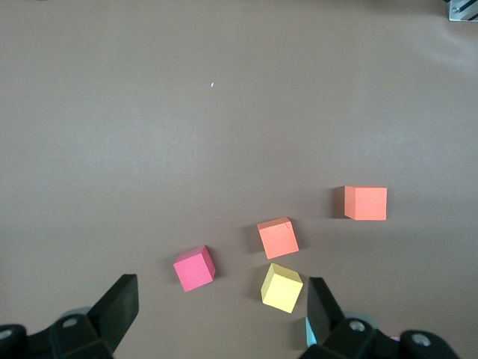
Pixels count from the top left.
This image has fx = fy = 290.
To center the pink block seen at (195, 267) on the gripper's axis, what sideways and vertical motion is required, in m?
0.08 to the left, 0.13 down

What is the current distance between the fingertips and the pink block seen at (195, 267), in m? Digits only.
0.41

